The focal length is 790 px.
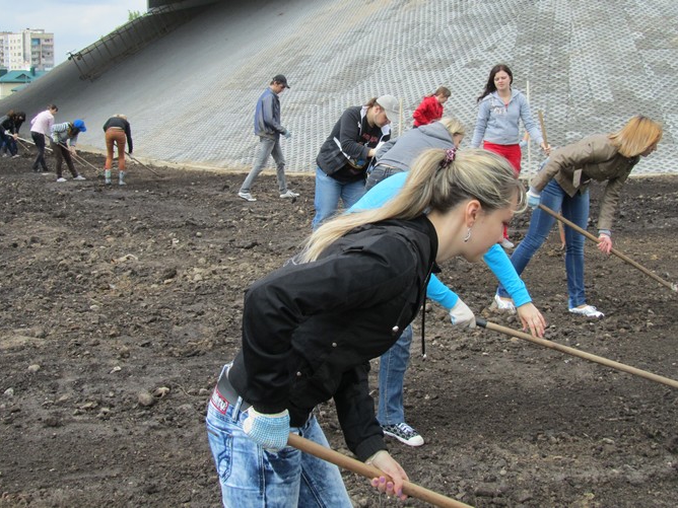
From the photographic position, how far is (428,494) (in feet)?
7.43

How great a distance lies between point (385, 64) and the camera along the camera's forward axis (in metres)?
16.8

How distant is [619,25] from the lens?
15.5 meters

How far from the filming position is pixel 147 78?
24492 mm

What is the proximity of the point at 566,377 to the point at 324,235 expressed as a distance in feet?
10.4

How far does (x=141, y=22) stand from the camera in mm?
31537

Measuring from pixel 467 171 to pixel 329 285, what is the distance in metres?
0.56

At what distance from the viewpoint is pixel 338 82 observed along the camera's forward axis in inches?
661

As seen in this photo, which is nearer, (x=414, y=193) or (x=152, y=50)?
(x=414, y=193)

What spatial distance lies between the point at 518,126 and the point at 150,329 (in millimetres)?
4385

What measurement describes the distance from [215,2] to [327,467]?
3042 cm

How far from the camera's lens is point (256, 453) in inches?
82.7

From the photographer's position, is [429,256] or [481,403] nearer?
[429,256]

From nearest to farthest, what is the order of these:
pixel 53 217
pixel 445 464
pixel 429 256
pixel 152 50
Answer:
pixel 429 256
pixel 445 464
pixel 53 217
pixel 152 50

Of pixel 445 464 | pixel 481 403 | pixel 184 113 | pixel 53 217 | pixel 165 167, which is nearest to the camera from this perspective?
pixel 445 464

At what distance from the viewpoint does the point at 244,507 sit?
212 cm

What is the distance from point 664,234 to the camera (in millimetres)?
8411

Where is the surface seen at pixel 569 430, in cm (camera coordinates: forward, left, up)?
(415, -121, -93)

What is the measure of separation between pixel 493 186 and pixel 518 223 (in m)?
7.23

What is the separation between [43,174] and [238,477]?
1498 cm

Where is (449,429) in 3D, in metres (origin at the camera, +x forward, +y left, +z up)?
(4.19, -0.58, -0.93)

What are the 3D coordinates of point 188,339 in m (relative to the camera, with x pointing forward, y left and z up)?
(5.65, 1.07, -0.61)

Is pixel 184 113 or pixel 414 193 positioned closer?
pixel 414 193
